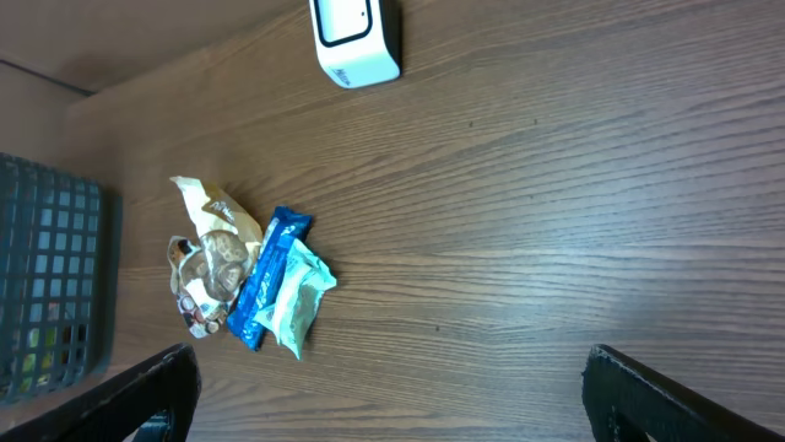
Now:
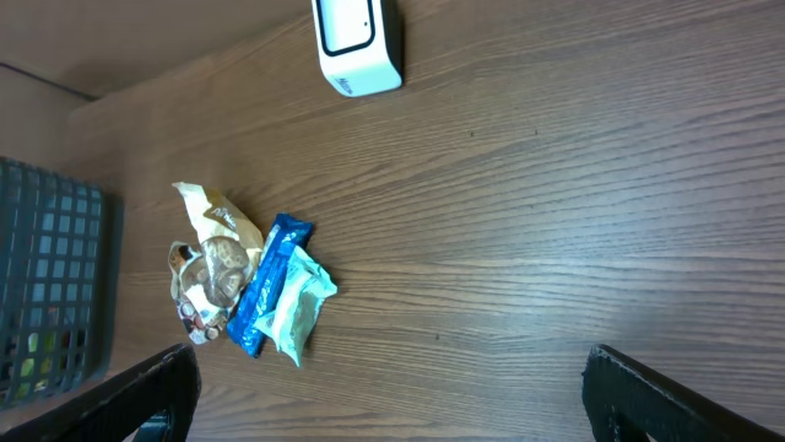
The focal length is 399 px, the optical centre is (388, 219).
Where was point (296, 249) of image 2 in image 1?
[295, 242]
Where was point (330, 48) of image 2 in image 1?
[327, 39]
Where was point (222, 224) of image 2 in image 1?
[221, 217]
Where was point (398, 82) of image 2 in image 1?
[396, 73]
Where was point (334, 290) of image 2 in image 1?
[333, 282]
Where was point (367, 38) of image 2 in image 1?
[364, 28]
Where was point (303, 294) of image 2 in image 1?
[303, 286]
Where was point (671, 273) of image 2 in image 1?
[672, 262]
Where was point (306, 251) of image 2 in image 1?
[305, 243]
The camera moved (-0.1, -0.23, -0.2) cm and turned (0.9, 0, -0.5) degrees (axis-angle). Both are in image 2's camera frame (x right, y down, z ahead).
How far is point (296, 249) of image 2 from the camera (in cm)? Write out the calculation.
Same point in image 1: (295, 242)
Lens distortion: small
Corrected for the turn = (295, 242) rotated by (-0.9, 0, 0.5) degrees = (295, 247)
Disparity in y = 247 − 249 = -2 px, too small to triangulate
Depth by eye ≈ 49.6 cm
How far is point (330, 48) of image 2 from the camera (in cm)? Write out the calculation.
Same point in image 1: (327, 39)
Lens distortion: small
Corrected for the turn = (327, 39) rotated by (-0.9, 0, 0.5) degrees = (329, 46)
Disparity in y = 46 − 48 = -2 px, too small to triangulate
Depth by eye ≈ 46.5 cm
